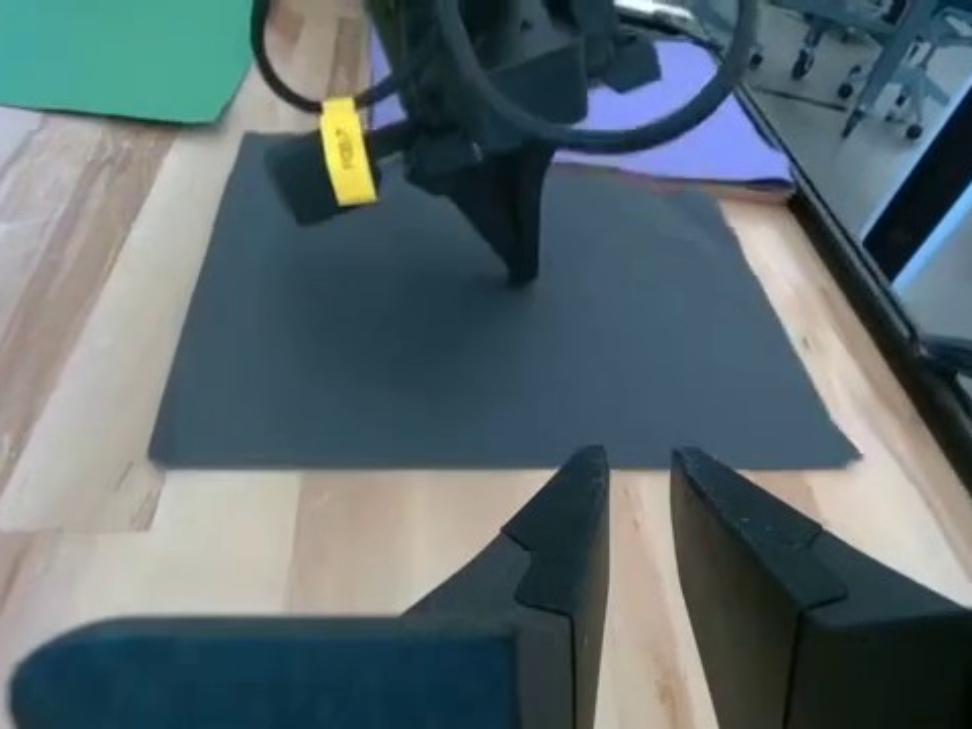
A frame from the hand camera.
Depth-wise, along the approach, the dark grey sheet seen at (369, 357) lies in front of the fingers by 175 mm.
Seen from the wrist camera, the purple sheet seen at (719, 152) sits off the gripper axis vertically, at 34 mm up.
The left-right offset of the green sheet seen at (144, 59) with respect to the end effector is 277 mm left.
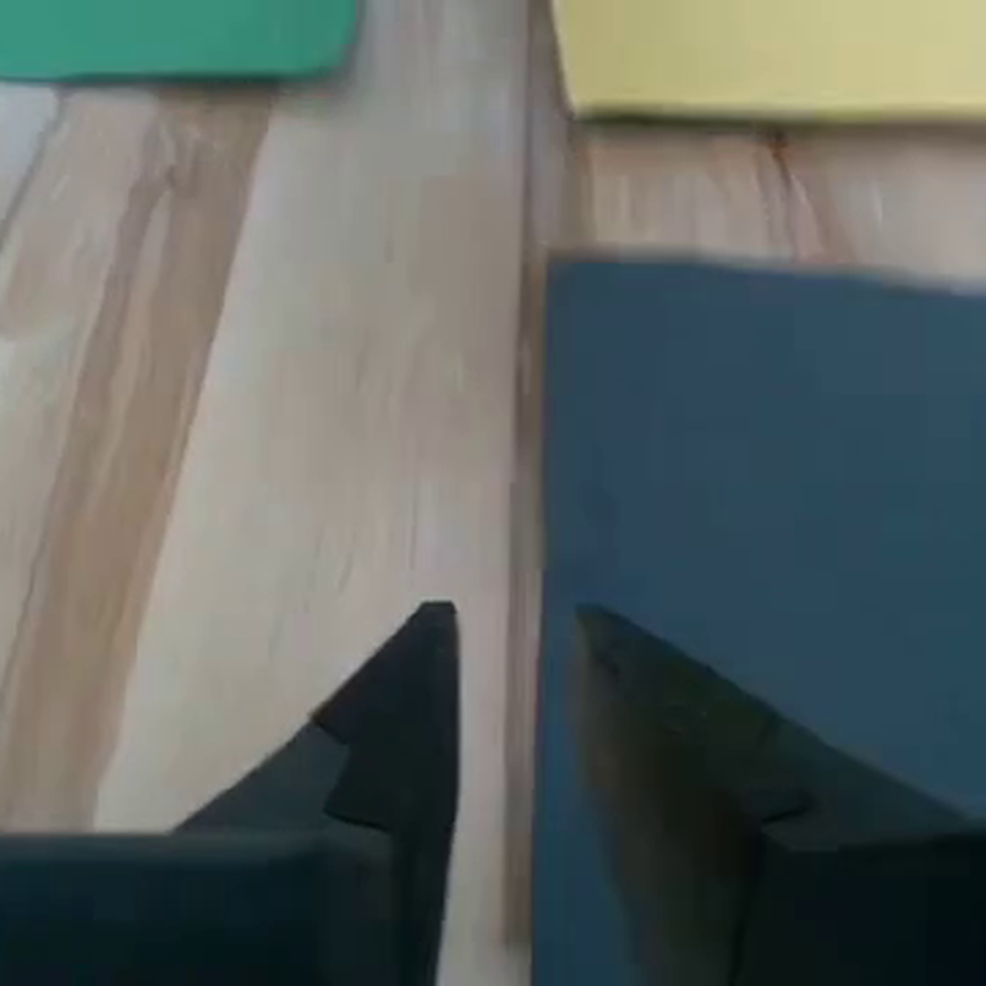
Depth-wise, along the approach, the yellow sheet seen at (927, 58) lies in front of the fingers by 194 mm.
Seen from the wrist camera, the yellow sheet sits off the gripper axis vertically, at 86 mm up.
The left-right offset of the yellow sheet with respect to the end effector is 132 mm right.
